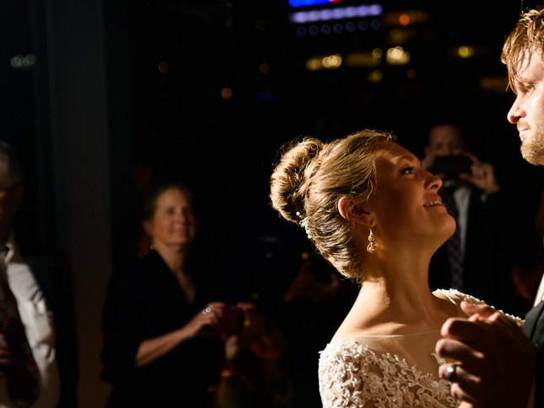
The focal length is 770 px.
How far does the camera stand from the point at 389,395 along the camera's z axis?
60.3 inches

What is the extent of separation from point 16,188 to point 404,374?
7.18 feet

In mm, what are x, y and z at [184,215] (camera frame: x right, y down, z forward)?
(-386, 54, 3477)

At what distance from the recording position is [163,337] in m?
3.34

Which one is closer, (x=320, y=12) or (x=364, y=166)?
(x=364, y=166)

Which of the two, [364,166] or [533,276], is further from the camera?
[533,276]

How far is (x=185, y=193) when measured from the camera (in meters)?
3.56

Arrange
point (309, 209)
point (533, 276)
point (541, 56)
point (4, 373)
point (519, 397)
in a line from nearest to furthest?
point (519, 397)
point (541, 56)
point (309, 209)
point (4, 373)
point (533, 276)

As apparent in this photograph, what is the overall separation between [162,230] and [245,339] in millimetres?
616

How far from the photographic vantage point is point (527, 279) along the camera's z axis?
12.1 feet

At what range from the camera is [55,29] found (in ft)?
14.8

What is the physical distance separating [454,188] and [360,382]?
2320 millimetres

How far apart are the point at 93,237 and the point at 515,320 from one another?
10.8 feet

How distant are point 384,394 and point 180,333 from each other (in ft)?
6.25

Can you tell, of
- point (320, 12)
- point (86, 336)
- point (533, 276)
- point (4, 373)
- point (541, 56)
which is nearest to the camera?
point (541, 56)

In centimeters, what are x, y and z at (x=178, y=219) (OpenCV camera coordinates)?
(-41, 7, 347)

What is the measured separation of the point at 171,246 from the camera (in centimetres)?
349

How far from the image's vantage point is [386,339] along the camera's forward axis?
64.4 inches

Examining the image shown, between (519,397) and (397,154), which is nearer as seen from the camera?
(519,397)

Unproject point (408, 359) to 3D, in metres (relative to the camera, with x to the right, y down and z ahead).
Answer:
(0.29, 0.33, 1.62)

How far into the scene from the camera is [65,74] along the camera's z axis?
452 centimetres

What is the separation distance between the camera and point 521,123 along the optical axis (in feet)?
5.08

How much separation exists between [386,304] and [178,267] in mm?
1928
